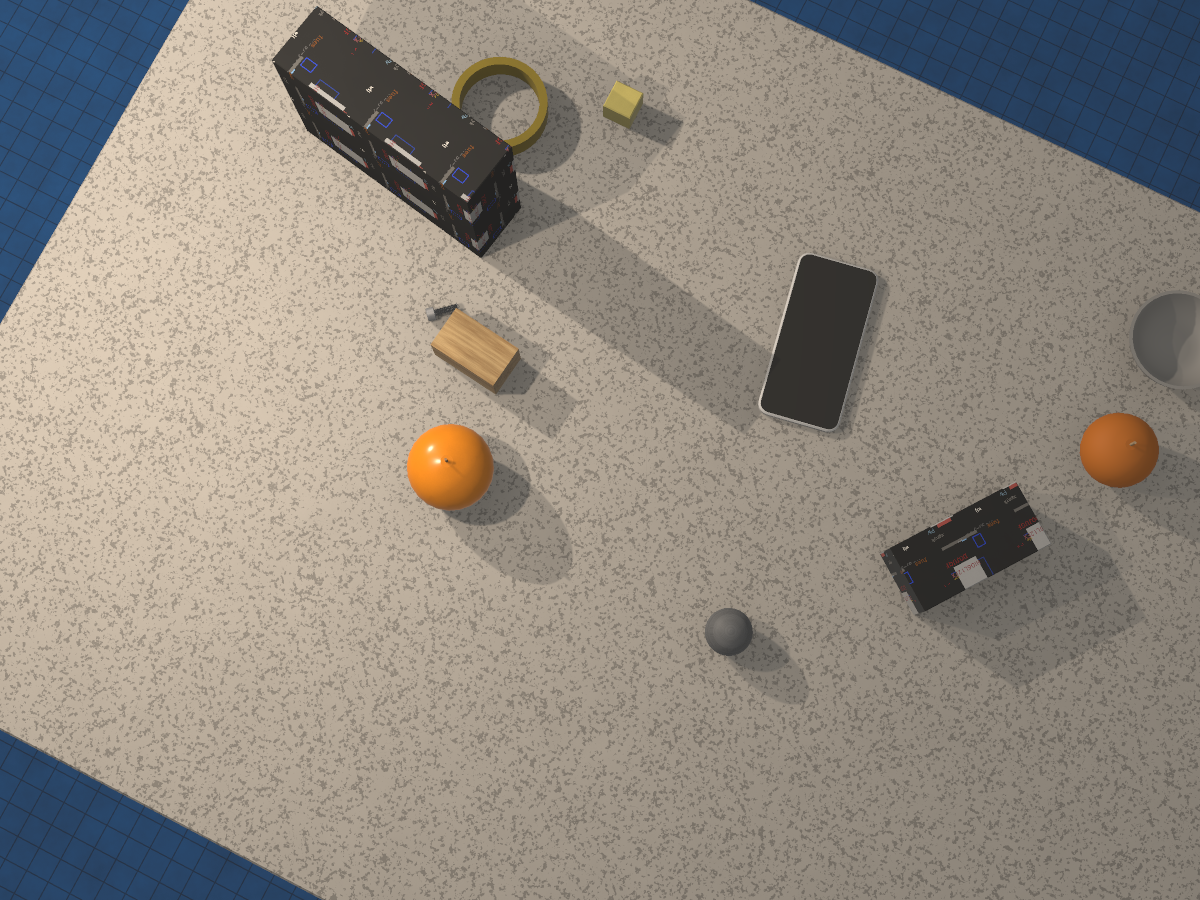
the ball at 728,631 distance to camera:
135 cm
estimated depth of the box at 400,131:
129 cm
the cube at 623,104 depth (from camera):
144 cm
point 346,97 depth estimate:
130 cm
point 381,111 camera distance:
130 cm
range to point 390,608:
139 cm
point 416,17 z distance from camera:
148 cm
